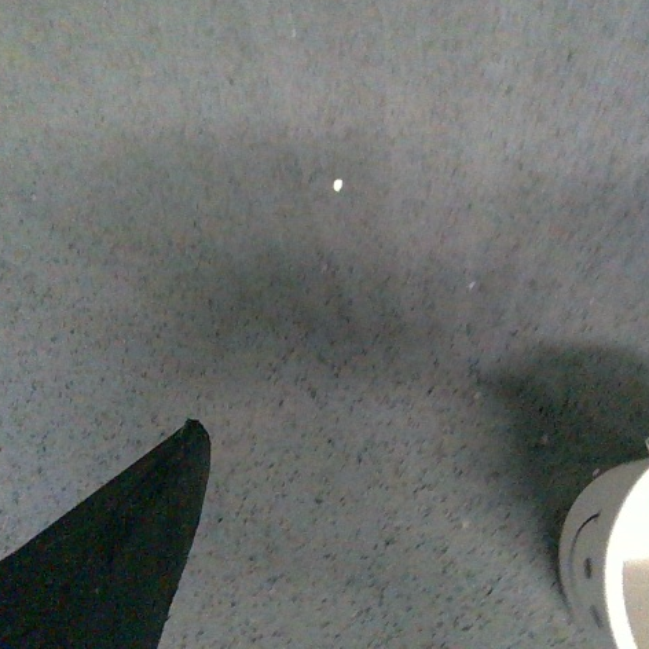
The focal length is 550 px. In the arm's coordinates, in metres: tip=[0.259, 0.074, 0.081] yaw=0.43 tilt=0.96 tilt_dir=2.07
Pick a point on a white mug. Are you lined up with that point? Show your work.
White mug: pixel (619, 552)
Going straight down, the gripper lands at: (420, 521)
Error right in the image ≈ 0.056 m
Error up in the image ≈ -0.016 m
Image right, in the arm's axes = (cos(yaw), sin(yaw)) = (cos(0.43), sin(0.43)) = (0.909, 0.417)
Image up, in the arm's axes = (-sin(yaw), cos(yaw)) = (-0.417, 0.909)
Move = error right × image right + error up × image up = 0.056 × (0.909, 0.417) + (-0.016) × (-0.417, 0.909) = (0.058, 0.009) m
Goal = tip + move = (0.259, 0.074) + (0.058, 0.009) = (0.317, 0.083) m
Distance to move = √(0.058² + 0.009²) = 0.059 m
Lined up (within 0.02 m)? 0.059 ≥ 0.02, so no
